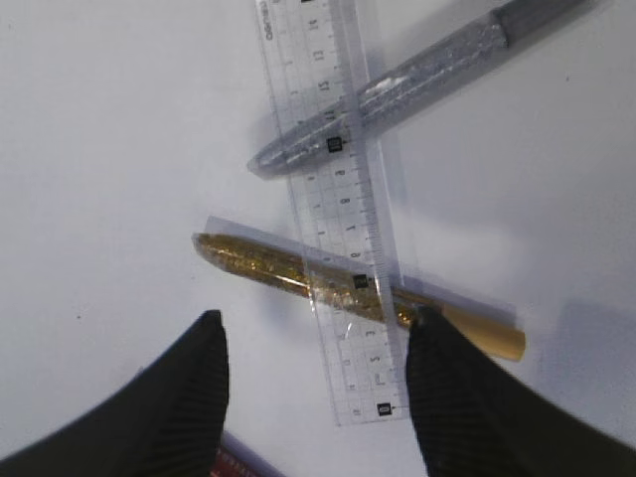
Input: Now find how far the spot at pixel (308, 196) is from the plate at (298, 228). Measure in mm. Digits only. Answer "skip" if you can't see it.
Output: skip
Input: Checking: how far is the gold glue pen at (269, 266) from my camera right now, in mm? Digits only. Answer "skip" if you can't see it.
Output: 186
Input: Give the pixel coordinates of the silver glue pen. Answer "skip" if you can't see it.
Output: (417, 83)
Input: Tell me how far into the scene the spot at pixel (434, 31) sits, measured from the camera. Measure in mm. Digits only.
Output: 174
